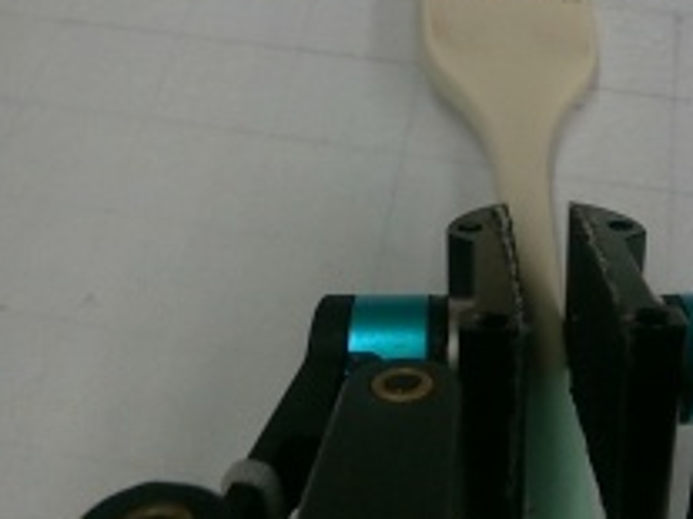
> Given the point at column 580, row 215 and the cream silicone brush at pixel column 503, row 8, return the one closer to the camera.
the point at column 580, row 215
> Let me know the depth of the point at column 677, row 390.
about 3 in
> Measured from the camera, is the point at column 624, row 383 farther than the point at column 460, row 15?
no
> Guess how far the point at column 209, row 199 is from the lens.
about 5 in
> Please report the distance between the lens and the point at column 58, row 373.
about 5 in
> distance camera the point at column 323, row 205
about 5 in
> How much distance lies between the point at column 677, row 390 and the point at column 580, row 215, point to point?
about 1 in
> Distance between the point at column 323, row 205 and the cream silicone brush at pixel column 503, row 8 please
about 2 in
